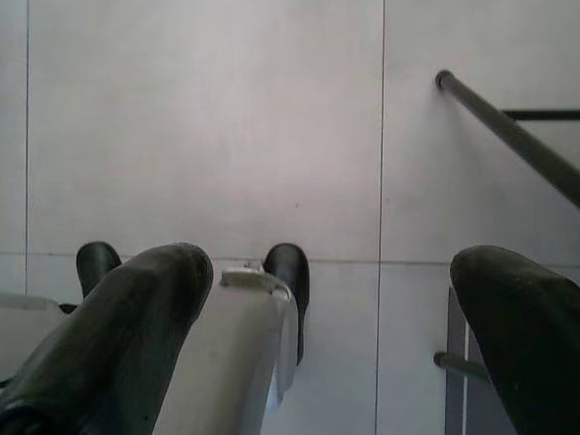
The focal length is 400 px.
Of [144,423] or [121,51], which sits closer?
[144,423]

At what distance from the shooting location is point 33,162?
0.633 metres

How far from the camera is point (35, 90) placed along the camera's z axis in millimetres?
626

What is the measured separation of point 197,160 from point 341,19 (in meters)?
0.298

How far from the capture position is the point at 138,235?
629mm

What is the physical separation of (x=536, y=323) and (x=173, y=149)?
1.977 feet

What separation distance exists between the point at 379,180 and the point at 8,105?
0.591 m

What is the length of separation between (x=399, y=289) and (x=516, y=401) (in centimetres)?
55.2

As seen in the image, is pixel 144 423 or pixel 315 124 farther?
pixel 315 124

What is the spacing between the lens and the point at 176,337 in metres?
0.083

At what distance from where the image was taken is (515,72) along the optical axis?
1.869ft

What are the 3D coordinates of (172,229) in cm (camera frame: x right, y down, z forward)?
(-18.3, 1.8, 62.4)

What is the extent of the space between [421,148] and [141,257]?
571 mm

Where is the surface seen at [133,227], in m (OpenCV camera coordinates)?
(-0.245, 0.015, 0.629)

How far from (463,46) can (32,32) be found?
65.1 centimetres

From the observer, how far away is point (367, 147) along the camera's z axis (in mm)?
594

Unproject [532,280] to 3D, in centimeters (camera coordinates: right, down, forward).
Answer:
(4.5, 1.2, 7.4)

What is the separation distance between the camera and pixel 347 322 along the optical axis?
2.025ft

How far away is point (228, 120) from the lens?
0.606 m

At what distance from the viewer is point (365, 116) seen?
59.1 cm
